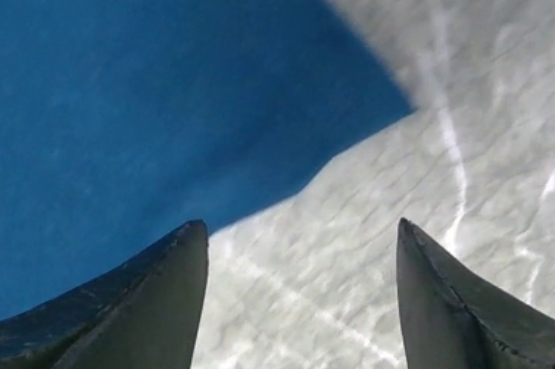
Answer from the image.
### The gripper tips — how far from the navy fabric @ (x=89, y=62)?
0.077 metres

